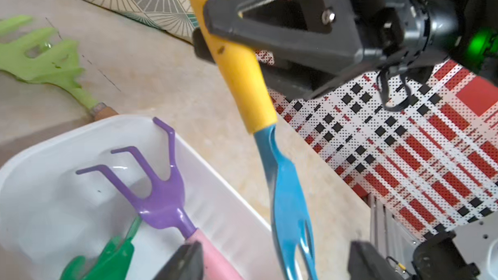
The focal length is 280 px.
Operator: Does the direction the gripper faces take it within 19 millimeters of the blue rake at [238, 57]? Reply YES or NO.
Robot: NO.
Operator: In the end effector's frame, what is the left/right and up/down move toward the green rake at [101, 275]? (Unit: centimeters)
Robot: Left 13.2 centimeters / down 12.0 centimeters.
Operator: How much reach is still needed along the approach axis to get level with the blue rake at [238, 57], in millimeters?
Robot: 74 millimeters.
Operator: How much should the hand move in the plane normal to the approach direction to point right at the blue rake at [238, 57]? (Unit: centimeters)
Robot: Left 1.8 centimeters / up 4.2 centimeters.
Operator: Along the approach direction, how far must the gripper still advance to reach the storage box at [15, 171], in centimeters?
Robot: 8.0 centimeters.
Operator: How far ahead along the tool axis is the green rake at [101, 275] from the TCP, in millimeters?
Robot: 70 millimeters.
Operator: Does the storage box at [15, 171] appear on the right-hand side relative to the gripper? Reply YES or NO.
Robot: NO.
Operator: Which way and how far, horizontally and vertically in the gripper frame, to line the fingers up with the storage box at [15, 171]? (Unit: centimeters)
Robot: Left 16.9 centimeters / down 3.3 centimeters.
